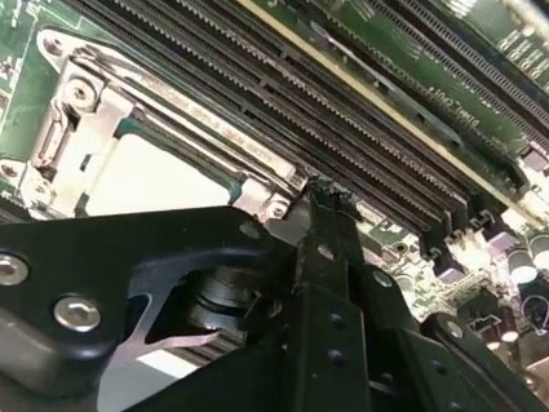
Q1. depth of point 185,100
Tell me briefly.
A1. Point 185,100 is at a depth of 0.153 m.

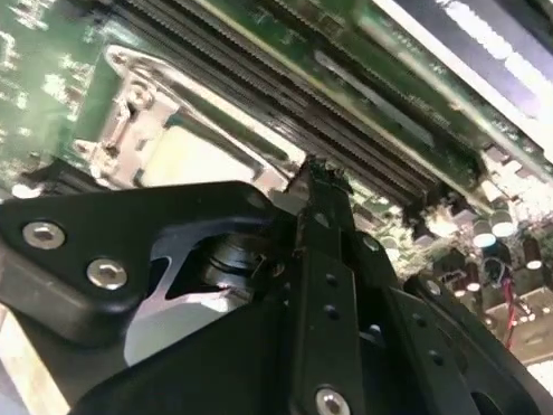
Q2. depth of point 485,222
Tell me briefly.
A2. Point 485,222 is at a depth of 0.183 m.

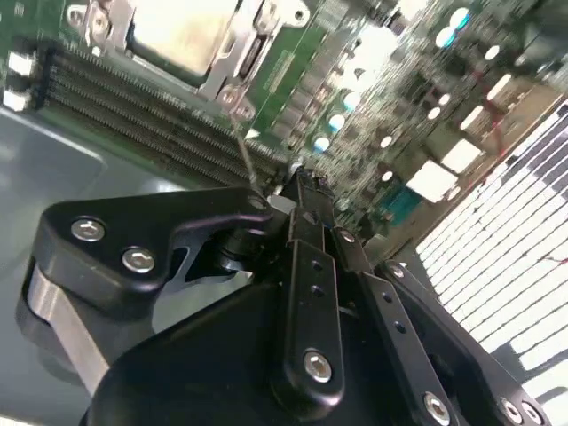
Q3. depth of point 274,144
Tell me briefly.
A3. Point 274,144 is at a depth of 0.206 m.

